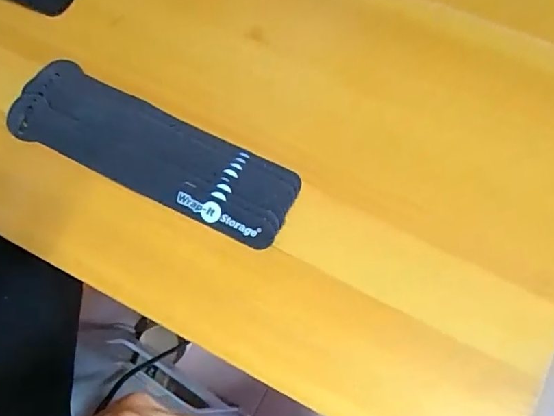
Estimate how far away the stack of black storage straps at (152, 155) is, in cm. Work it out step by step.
Endpoints: (23, 89), (285, 221)
Physical size ≈ 19.6 cm
Apparent size = √((285 − 23)² + (221 − 89)²) = 293 px
Focal length ≈ 450 px
Depth = focal length × physical size / apparent size = 450 × 19.6 / 293 = 30.1 cm
